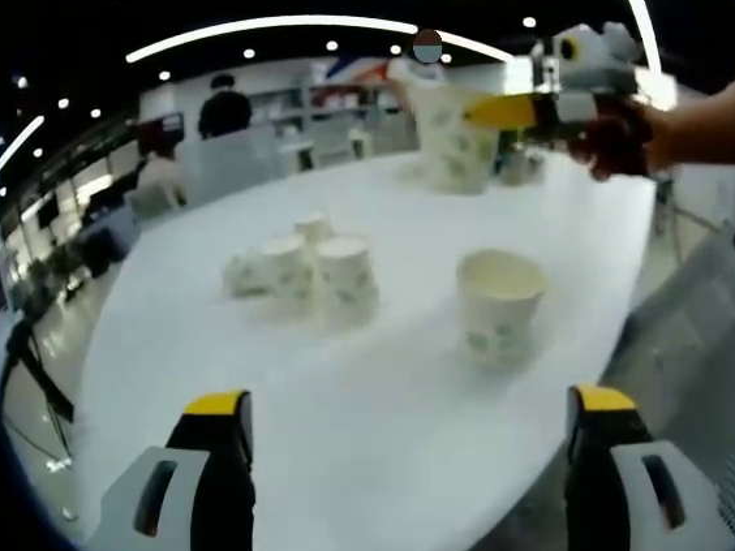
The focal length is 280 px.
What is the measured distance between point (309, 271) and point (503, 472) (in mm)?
265

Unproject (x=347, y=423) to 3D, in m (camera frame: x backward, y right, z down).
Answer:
(-0.196, -0.019, 0.116)

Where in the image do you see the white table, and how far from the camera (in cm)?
(345, 476), 15.8 cm

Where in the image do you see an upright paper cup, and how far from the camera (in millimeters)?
[501, 306], 171 millimeters

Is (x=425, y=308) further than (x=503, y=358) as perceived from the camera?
Yes

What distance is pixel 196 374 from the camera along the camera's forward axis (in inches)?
9.79

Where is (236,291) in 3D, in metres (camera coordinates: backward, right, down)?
(-0.359, -0.185, 0.022)

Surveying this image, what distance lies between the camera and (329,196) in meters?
0.761

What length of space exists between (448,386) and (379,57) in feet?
21.500

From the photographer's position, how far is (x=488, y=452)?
0.511 ft

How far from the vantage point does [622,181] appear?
0.868m

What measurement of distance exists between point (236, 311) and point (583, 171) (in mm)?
1492

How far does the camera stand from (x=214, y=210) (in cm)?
85.2

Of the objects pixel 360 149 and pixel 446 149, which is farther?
pixel 360 149

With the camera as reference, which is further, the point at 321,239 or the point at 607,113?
the point at 321,239

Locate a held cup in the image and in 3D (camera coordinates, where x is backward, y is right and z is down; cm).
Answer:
(454, 137), at (-17.1, 5.8, -9.7)

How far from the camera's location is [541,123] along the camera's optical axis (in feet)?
0.469

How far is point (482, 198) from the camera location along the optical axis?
62.5 centimetres

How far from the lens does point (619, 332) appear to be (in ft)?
0.697

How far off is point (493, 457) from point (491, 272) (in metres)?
0.145
